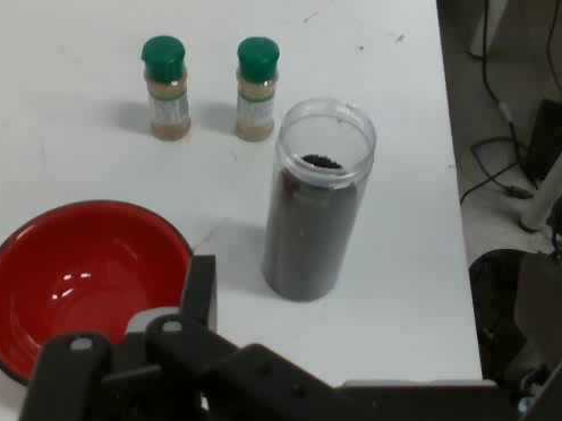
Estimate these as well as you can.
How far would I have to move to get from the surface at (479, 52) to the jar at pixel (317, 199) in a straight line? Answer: 120 cm
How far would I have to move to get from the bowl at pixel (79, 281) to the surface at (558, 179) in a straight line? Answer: 86 cm
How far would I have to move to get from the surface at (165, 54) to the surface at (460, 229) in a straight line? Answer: 30 cm
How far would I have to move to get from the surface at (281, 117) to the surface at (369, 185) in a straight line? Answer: 11 cm
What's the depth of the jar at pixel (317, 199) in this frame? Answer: 44 cm
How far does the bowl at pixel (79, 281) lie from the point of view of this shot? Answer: 54 cm
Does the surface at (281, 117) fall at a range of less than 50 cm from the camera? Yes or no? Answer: No
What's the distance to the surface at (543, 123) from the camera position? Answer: 141 cm
